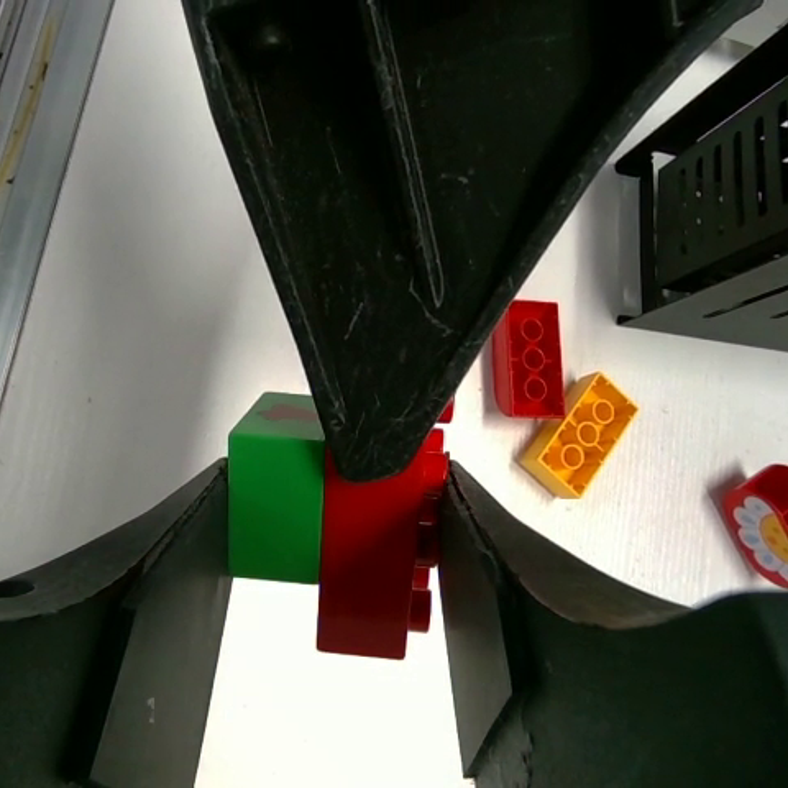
Suppose one were moved onto the camera's line of sight to the other, both keeping their distances. Which of the orange-yellow brick at [578, 434] or the red brick at [373, 567] would be blocked?
=> The orange-yellow brick
Which direction, left or right, would you tug the green brick at [274, 493] to get it nearer the middle of the image?
=> Right
If the orange-yellow brick at [578, 434] were shoved to the left across the picture, would it head toward the edge or the middle?
=> The middle
If a robot asked for the rightmost of the orange-yellow brick at [578, 434] and the green brick at [274, 493] picked the orange-yellow brick at [578, 434], did it make a mistake?
=> No
